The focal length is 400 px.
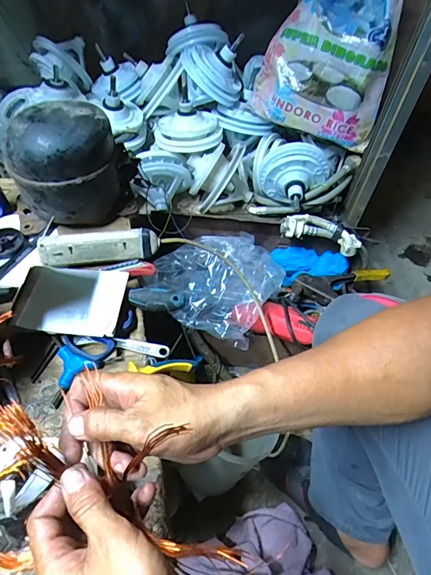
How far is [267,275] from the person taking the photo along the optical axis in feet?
2.552

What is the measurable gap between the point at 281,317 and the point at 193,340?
0.179 m

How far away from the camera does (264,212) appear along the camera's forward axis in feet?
2.835

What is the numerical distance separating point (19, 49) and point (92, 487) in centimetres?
107.9

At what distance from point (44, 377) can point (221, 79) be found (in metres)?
0.667

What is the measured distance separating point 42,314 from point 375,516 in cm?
56.0

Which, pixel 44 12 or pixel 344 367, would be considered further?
pixel 44 12

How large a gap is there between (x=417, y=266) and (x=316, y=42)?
0.669 m

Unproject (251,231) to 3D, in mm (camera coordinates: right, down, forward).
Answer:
(78, -123, 869)

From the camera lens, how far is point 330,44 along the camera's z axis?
73.0 cm

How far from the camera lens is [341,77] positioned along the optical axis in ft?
2.451

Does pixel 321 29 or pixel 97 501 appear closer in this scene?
pixel 97 501

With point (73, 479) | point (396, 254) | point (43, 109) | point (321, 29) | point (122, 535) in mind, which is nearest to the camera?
point (122, 535)

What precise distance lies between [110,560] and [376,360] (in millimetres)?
245

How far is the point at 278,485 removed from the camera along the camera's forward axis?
0.729m

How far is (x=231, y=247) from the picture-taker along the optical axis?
78.8 centimetres

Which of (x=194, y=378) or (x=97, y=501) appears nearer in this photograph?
(x=97, y=501)

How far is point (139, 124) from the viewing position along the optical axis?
0.839 m

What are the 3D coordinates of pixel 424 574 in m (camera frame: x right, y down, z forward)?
(0.223, 0.306, 0.423)

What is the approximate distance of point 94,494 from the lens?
274 mm

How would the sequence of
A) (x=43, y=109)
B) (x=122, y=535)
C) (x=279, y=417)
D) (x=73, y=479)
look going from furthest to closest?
(x=43, y=109), (x=279, y=417), (x=73, y=479), (x=122, y=535)

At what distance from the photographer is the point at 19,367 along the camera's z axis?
1.699ft

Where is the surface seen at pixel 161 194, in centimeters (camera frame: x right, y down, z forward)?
(-11.2, -19.5, 82.9)
